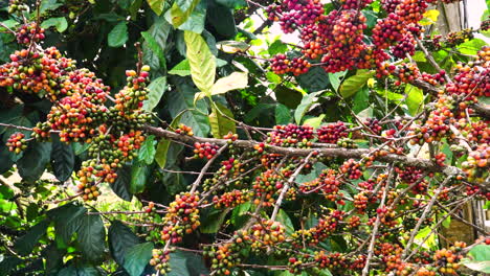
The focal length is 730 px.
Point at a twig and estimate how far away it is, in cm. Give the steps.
Pixel: (425, 214)
Edges: (402, 257), (448, 176)
Apparent span = √((448 - 402)² + (257 - 176)²) = 93 px
Real span ≈ 17.9 cm
Depth = focal length × real span / apparent span = 730 × 17.9 / 93 = 140.5 cm
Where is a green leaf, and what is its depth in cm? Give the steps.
Pixel: (200, 61)
Edges: (191, 31), (208, 92)
Apparent span = √((208 - 191)² + (92 - 31)²) = 63 px
Real span ≈ 13.0 cm
Depth = focal length × real span / apparent span = 730 × 13.0 / 63 = 150.6 cm
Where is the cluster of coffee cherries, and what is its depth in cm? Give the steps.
Pixel: (318, 230)
Edges: (293, 245), (344, 213)
Apparent span = √((344 - 293)² + (245 - 213)²) = 60 px
Real span ≈ 14.1 cm
Depth = focal length × real span / apparent span = 730 × 14.1 / 60 = 171.6 cm
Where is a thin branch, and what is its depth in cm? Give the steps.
Pixel: (307, 151)
Edges: (147, 129), (458, 169)
Apparent span = √((458 - 147)² + (169 - 129)²) = 314 px
Real span ≈ 65.6 cm
Depth = focal length × real span / apparent span = 730 × 65.6 / 314 = 152.5 cm
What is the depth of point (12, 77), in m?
1.380
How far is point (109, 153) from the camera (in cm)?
141.6
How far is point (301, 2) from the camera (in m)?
1.501
